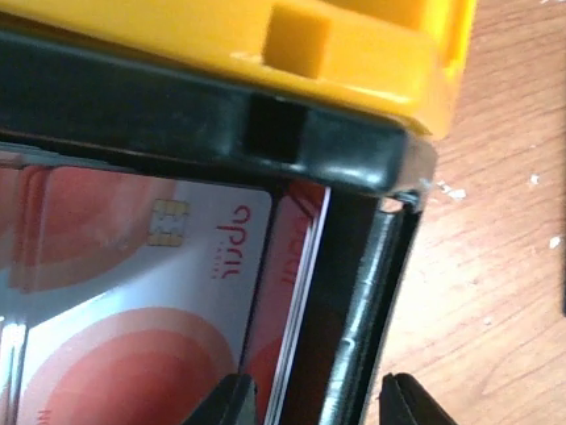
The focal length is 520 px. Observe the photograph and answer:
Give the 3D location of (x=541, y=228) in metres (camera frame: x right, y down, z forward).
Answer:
(0.093, 0.006, 0.180)

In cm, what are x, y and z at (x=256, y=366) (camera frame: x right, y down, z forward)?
(-0.6, 3.4, 11.4)

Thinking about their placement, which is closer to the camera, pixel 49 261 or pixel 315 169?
pixel 315 169

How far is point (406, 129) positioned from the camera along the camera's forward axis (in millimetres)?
67

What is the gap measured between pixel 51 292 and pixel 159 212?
0.026 metres

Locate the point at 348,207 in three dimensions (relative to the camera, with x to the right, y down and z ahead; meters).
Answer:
(0.013, -0.001, 0.099)

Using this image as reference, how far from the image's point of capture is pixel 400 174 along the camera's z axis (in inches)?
2.61

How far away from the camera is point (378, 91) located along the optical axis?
6.1cm

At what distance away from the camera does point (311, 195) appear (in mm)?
104

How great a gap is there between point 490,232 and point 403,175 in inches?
4.70

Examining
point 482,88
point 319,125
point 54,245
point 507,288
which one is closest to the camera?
point 319,125

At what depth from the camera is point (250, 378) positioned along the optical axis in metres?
0.093

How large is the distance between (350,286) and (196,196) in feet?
0.120

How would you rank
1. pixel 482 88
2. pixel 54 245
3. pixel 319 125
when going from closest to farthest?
pixel 319 125
pixel 54 245
pixel 482 88

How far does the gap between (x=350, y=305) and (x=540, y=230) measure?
4.50 inches

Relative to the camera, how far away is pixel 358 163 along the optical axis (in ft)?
0.208

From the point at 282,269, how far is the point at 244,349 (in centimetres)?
2.3

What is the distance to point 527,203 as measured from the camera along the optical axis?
0.175 m

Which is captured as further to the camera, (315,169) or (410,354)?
(410,354)

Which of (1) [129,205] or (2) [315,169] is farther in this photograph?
(1) [129,205]

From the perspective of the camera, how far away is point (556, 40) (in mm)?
164

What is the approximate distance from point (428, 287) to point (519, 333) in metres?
0.048

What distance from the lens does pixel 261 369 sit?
11.2cm
